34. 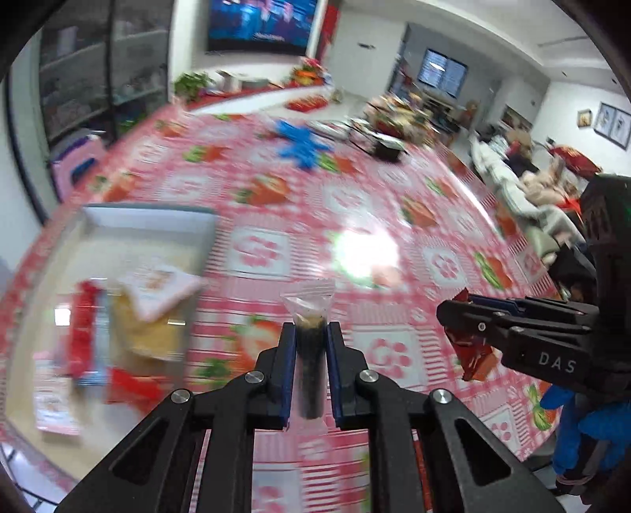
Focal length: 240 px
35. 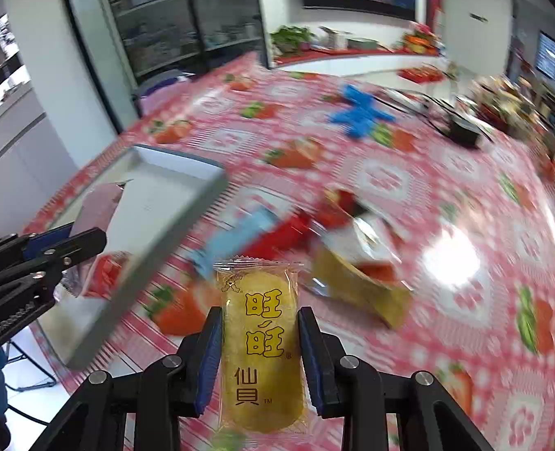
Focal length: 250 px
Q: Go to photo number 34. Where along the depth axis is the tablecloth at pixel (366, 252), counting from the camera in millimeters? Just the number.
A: 292
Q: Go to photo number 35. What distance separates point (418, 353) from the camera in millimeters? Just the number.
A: 172
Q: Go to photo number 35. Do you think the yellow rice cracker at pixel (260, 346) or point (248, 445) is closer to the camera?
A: yellow rice cracker at pixel (260, 346)
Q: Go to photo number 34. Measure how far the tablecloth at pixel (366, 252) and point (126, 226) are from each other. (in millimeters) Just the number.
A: 307
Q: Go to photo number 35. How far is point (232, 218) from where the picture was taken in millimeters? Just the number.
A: 282
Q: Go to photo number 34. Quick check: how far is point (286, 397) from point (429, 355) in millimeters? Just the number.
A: 202
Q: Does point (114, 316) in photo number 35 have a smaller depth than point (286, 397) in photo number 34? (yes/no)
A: no
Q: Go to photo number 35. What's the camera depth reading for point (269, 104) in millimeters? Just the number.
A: 483
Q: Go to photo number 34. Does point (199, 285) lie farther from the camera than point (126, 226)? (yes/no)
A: no
